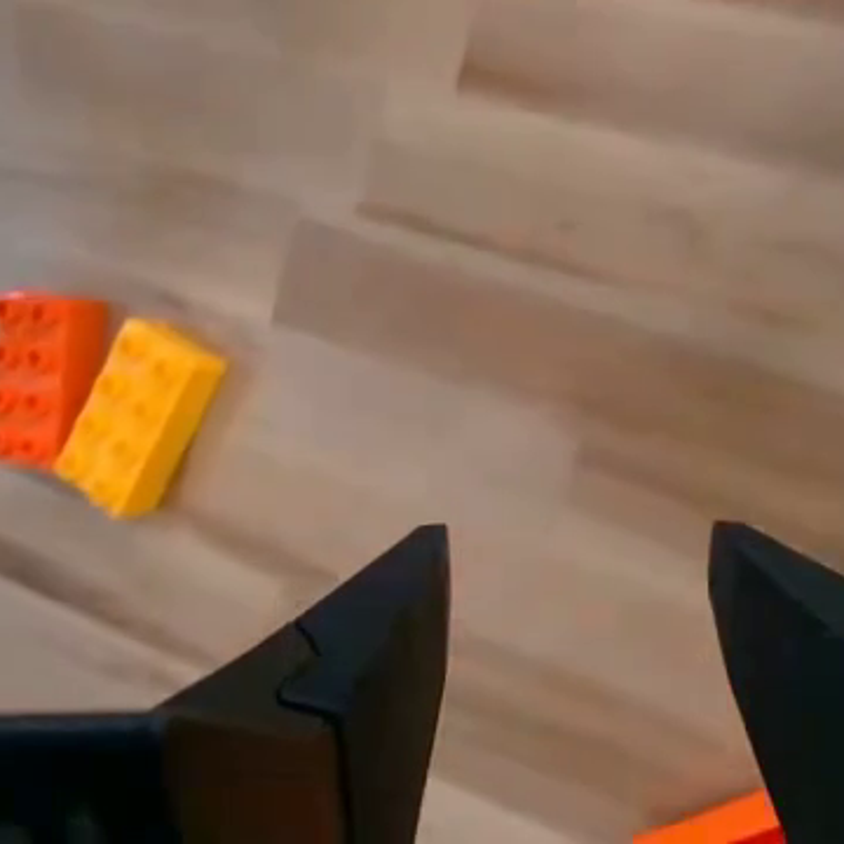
Tool tip moves 300 millimeters along its heading. Still short of the block at pixel (139, 420) afterwards? (Y/N)

N

Relative to the gripper, how far over to the left or right is the block at pixel (139, 420) (mm)?

142 to the left

